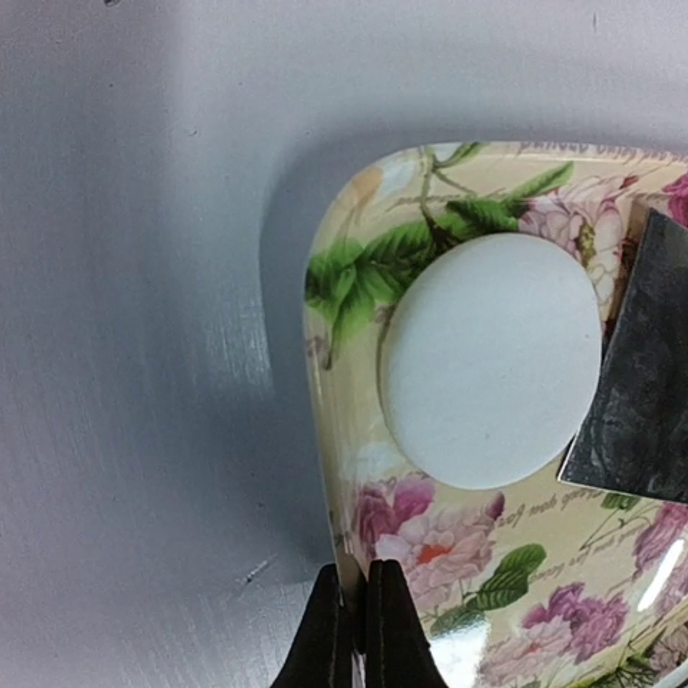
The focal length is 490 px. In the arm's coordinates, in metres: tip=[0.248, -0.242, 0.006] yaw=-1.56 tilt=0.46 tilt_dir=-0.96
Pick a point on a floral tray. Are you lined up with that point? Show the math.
Floral tray: pixel (417, 552)
Spot straight below the gripper: (364, 582)
Error right in the image ≈ 0.015 m
Error up in the image ≈ 0.002 m
Image right, in the arm's axes = (cos(yaw), sin(yaw)) = (cos(-1.56), sin(-1.56)) = (0.011, -1.000)
Image up, in the arm's axes = (-sin(yaw), cos(yaw)) = (1.000, 0.011)
Move = error right × image right + error up × image up = 0.015 × (0.011, -1.000) + 0.002 × (1.000, 0.011) = (0.002, -0.015) m
New position = tip + move = (0.248, -0.242) + (0.002, -0.015) = (0.250, -0.257) m
Length of the move = √(0.002² + (-0.015)²) = 0.015 m
Lined up (within 0.02 m)? 0.015 < 0.02, so yes
